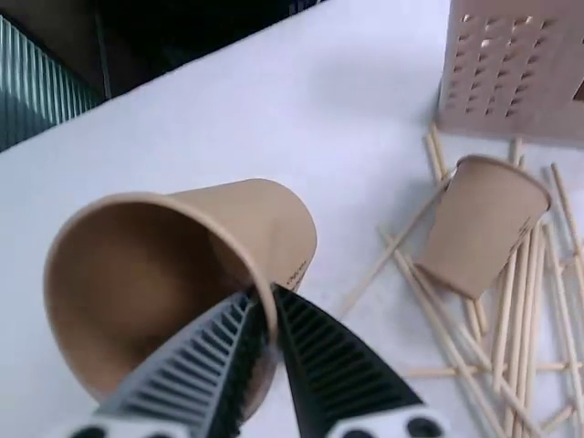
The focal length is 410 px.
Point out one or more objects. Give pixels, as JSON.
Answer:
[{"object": "held cup", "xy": [183, 265]}]

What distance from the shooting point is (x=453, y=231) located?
0.27 meters

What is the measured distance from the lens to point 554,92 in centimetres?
29.0

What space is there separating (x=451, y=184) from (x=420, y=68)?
127 mm

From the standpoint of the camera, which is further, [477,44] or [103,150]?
[103,150]

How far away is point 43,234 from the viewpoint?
1.361 ft

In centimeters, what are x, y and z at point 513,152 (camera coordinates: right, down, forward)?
(18.1, -4.8, 32.7)

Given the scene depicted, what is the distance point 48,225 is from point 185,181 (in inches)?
5.94

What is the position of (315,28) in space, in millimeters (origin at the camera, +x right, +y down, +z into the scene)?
(31, -176, 397)

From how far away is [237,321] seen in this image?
123mm

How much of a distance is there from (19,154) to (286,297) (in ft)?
1.44

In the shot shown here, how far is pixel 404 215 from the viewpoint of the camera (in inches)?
13.23

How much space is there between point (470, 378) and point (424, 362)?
3.2 centimetres

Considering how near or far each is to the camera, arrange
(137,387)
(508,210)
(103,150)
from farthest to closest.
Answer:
(103,150) > (508,210) > (137,387)

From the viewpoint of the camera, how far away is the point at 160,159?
0.41 m

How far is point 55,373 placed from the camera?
374mm

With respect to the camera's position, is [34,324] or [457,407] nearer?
[457,407]

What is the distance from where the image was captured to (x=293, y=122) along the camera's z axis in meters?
0.38
